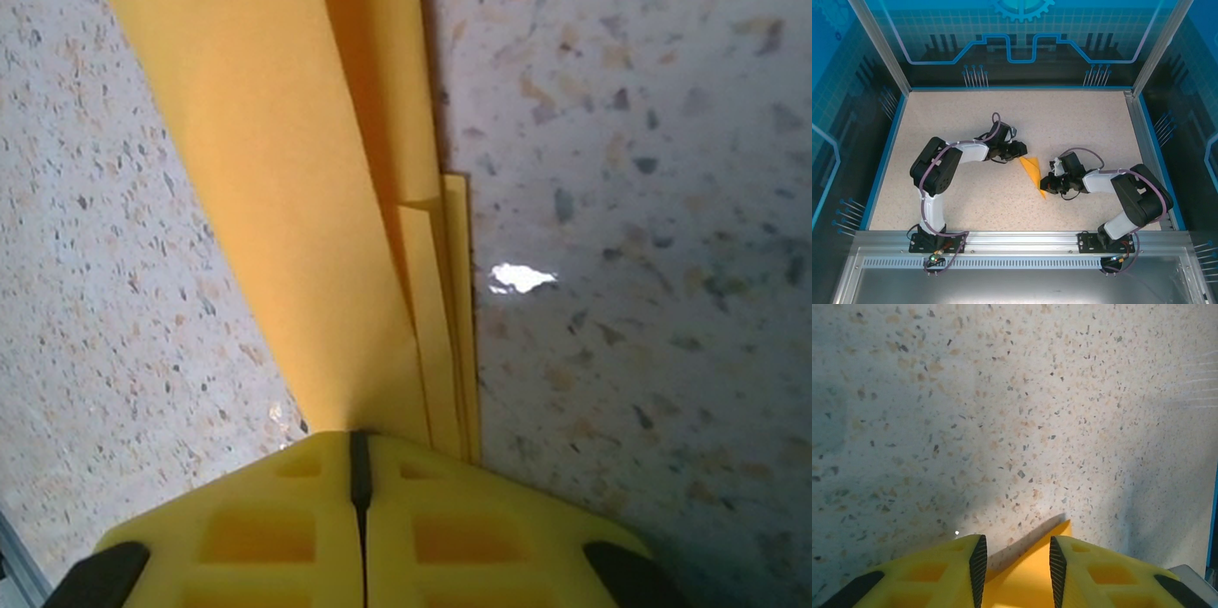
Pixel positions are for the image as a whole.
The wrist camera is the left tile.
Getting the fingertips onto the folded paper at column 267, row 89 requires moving 1.2 cm to the left, 5.0 cm up and 1.0 cm forward.
